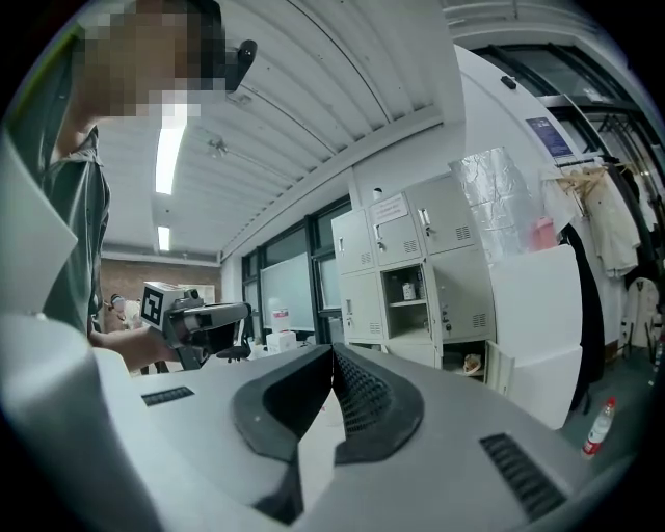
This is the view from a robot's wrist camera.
What's the camera depth reading for pixel <237, 241>? Report lengths in meters. No need to be exact.
Answer: Approximately 3.4 m
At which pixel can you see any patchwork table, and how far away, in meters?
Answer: The camera can't see the patchwork table from here.
Seen from the camera, which is farther off, pixel <187, 263> or pixel <323, 282>?
Answer: Pixel <187, 263>
Tell me the distance from the viewpoint to the lockers at pixel <416, 270>. Report lengths in meters. No need to be exact.
Answer: Approximately 0.9 m
